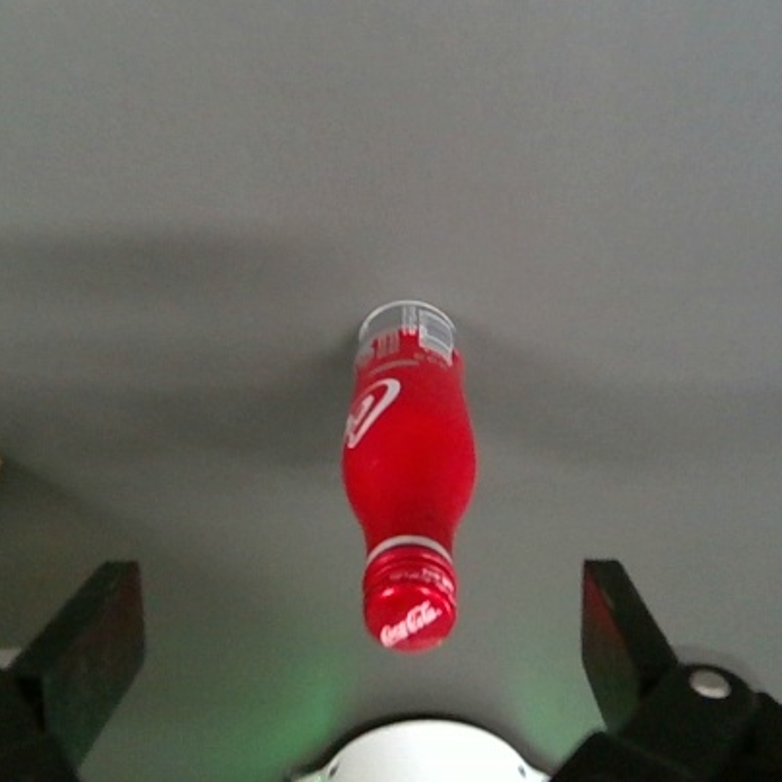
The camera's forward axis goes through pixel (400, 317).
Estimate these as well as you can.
<question>Locate the bottle in 3D relative to the camera. Output x, y, z in meters, where the axes are x right, y down, z forward.</question>
<answer>[0.002, 0.046, 0.246]</answer>
